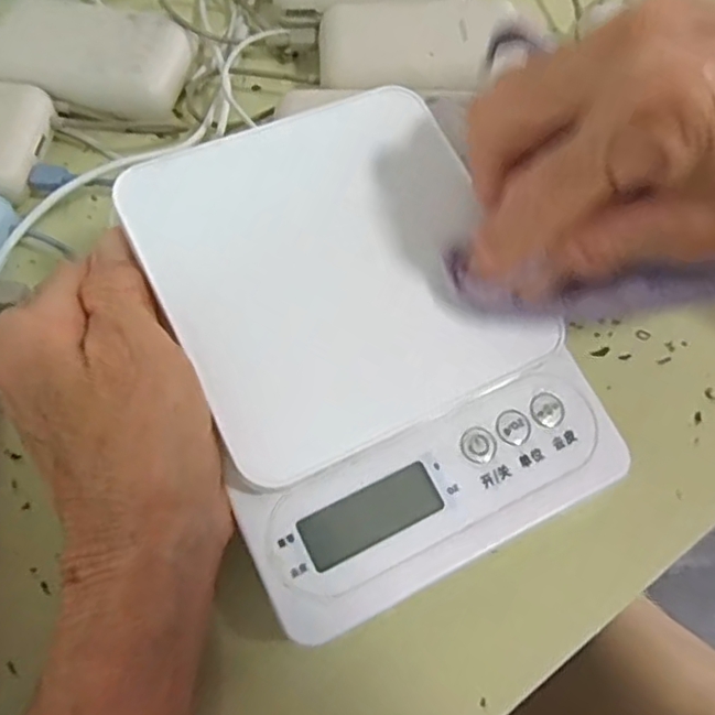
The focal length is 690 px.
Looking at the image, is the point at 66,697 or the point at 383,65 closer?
the point at 66,697

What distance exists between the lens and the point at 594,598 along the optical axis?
9.58 inches

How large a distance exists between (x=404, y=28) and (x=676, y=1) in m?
0.19

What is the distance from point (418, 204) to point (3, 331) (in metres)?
0.14

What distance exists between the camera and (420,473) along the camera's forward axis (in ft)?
0.77

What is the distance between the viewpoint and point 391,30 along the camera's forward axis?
345 millimetres

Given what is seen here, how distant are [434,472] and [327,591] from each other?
2.06 inches

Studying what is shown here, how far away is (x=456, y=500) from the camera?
0.760 ft

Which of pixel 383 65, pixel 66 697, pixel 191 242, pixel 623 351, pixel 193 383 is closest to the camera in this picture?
pixel 66 697

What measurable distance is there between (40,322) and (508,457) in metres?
0.16

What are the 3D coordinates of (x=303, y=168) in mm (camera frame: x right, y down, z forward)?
(-20, -69, 252)

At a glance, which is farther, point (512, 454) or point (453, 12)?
point (453, 12)

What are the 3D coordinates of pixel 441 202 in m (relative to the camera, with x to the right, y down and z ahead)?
(0.031, -0.058, 0.255)

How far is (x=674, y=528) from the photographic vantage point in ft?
0.83

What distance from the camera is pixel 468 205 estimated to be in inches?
9.87

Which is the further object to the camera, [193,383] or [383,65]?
[383,65]

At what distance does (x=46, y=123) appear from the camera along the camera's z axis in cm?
33.2

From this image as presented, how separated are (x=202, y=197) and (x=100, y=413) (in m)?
0.09

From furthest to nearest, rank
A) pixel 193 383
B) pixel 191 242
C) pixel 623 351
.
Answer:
pixel 623 351 → pixel 191 242 → pixel 193 383

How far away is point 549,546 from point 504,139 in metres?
0.14

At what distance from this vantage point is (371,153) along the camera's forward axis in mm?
260

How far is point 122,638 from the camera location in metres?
0.18

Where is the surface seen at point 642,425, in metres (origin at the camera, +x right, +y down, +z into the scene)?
(0.112, 0.027, 0.271)
